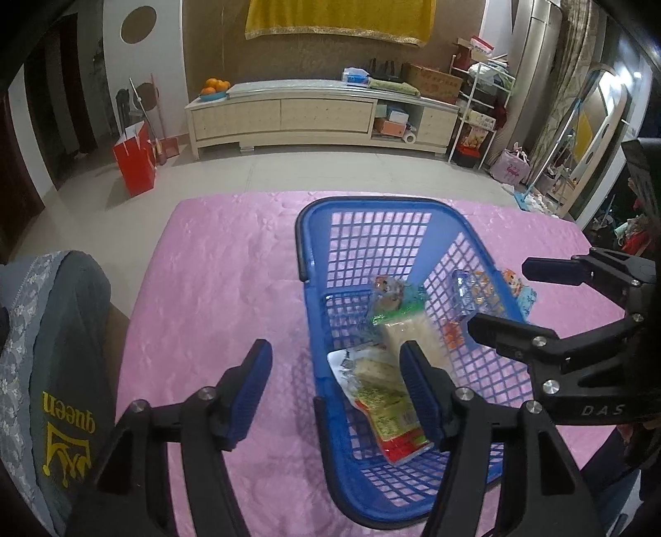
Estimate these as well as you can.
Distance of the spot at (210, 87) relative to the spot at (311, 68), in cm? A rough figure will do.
66 cm.
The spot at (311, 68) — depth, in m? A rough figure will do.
1.23 m.
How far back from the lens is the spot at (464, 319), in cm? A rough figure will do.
24 cm.
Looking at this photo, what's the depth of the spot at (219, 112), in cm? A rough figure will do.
111 cm.
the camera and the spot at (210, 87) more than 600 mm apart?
Yes.
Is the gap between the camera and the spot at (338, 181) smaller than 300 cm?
Yes.
